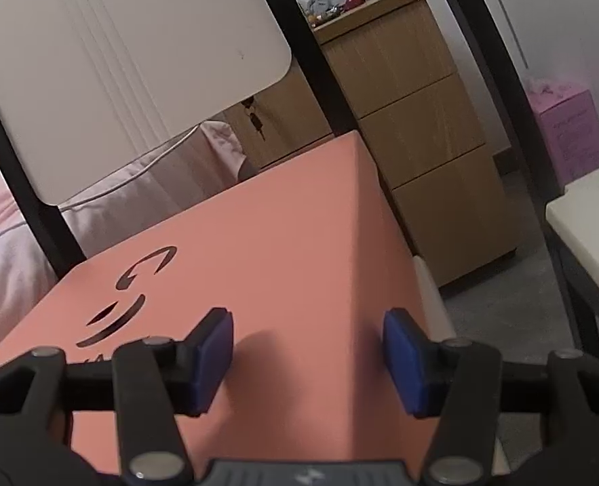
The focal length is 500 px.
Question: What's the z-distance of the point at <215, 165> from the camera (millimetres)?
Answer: 1030

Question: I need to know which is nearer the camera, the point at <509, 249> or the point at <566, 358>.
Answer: point at <566, 358>

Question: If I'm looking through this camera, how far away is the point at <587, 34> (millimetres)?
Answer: 783

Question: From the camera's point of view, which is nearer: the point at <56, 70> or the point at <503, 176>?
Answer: point at <56, 70>

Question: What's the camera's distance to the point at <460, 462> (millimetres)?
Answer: 59

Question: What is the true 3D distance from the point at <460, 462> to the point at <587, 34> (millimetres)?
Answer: 983

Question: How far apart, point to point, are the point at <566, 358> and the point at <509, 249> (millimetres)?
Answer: 974

